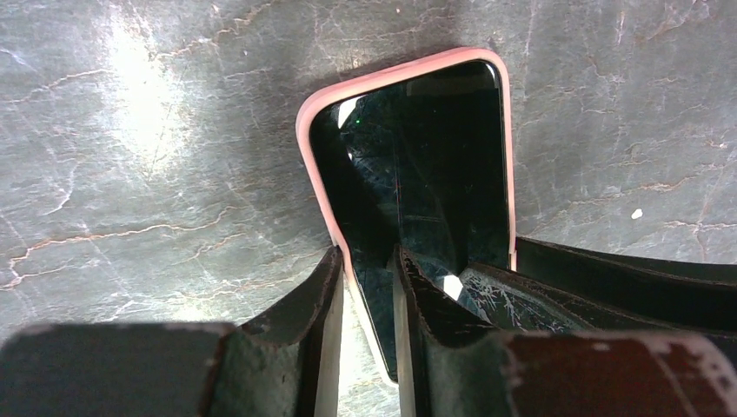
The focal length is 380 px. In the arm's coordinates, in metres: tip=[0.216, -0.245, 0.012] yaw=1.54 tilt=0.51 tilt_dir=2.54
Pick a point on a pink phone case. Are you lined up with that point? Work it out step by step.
Pink phone case: at (459, 56)
Going straight down, the gripper lands at: (370, 256)
Error right in the image ≈ 0.032 m
Error up in the image ≈ 0.074 m
Image right, in the arm's axes = (cos(yaw), sin(yaw)) = (cos(1.54), sin(1.54)) = (0.031, 1.000)
Image up, in the arm's axes = (-sin(yaw), cos(yaw)) = (-1.000, 0.031)
Move = error right × image right + error up × image up = 0.032 × (0.031, 1.000) + 0.074 × (-1.000, 0.031) = (-0.073, 0.034) m
New position = tip + move = (0.216, -0.245) + (-0.073, 0.034) = (0.143, -0.211) m
Distance to move = √((-0.073)² + 0.034²) = 0.081 m
Lined up (within 0.02 m)? 0.081 ≥ 0.02, so no
